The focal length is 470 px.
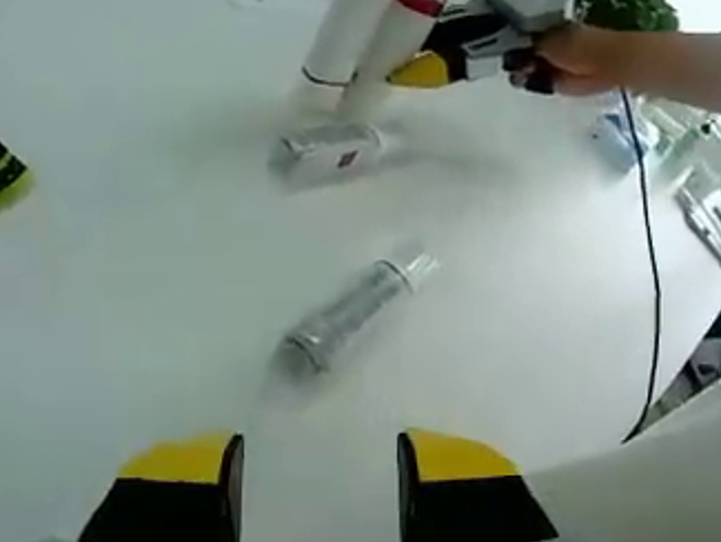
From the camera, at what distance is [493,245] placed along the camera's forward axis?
38.7cm

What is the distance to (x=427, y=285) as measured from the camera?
321mm

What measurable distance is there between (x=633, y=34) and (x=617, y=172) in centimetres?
42.4

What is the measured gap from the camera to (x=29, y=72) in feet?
0.862

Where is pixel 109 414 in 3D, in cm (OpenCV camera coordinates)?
(-10.7, 6.6, 17.8)

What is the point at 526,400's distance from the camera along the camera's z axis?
11.74 inches

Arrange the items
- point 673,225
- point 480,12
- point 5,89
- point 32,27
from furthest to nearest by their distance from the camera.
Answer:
1. point 673,225
2. point 480,12
3. point 32,27
4. point 5,89

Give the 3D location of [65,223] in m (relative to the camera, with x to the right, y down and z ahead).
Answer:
(-0.160, -0.023, 0.218)

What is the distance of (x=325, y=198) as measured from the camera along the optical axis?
32.6cm

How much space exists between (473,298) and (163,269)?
21.4cm

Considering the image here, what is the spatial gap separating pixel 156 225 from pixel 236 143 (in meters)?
0.100

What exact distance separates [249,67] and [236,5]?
0.471 ft

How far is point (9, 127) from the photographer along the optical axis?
230 mm

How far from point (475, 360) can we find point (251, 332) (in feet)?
0.487

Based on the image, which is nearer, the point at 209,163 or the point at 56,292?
the point at 56,292

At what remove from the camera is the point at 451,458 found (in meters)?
0.098

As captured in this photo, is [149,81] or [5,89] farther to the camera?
[149,81]

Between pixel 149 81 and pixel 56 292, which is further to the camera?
pixel 149 81

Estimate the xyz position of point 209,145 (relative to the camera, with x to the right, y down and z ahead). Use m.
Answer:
(-0.104, -0.086, 0.305)

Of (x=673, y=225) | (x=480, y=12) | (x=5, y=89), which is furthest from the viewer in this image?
(x=673, y=225)

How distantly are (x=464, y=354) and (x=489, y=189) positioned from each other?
0.667ft

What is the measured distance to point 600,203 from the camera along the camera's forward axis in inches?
22.67

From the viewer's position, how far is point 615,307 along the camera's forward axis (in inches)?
16.90
